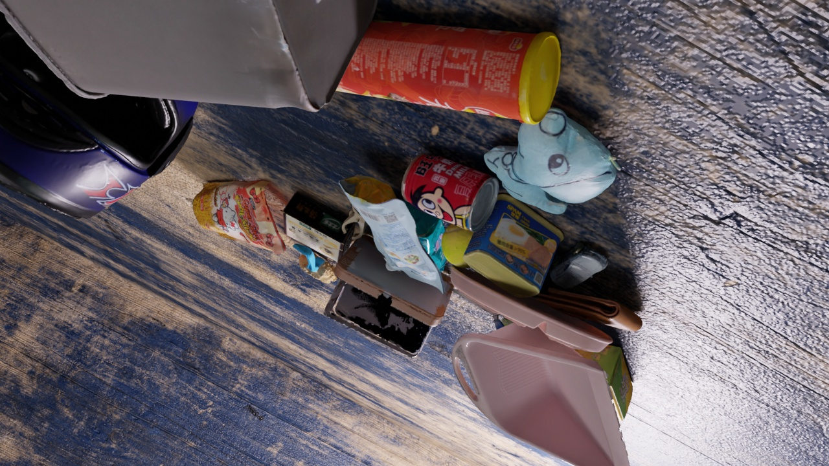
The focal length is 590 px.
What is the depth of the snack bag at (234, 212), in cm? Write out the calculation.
Opposite edges: (195, 195), (283, 224)
Real span parallel to the image plane ≈ 16.3 cm
Apparent span = √((283 - 195)² + (224 - 195)²) = 93 px
Depth = focal length × real span / apparent span = 590 × 16.3 / 93 = 103.4 cm
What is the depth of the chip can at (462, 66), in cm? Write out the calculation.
Opposite edges: (356, 48), (557, 82)
Real span parallel to the image plane ≈ 17.7 cm
Apparent span = √((557 - 356)² + (82 - 48)²) = 204 px
Depth = focal length × real span / apparent span = 590 × 17.7 / 204 = 51.2 cm
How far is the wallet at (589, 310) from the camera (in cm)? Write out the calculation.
Opposite edges: (538, 294), (642, 324)
Real span parallel to the image plane ≈ 14.0 cm
Apparent span = √((642 - 538)² + (324 - 294)²) = 108 px
Depth = focal length × real span / apparent span = 590 × 14.0 / 108 = 76.5 cm
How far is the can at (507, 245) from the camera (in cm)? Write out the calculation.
Opposite edges: (472, 233), (545, 278)
Real span parallel to the image plane ≈ 10.2 cm
Apparent span = √((545 - 472)² + (278 - 233)²) = 86 px
Depth = focal length × real span / apparent span = 590 × 10.2 / 86 = 70.0 cm
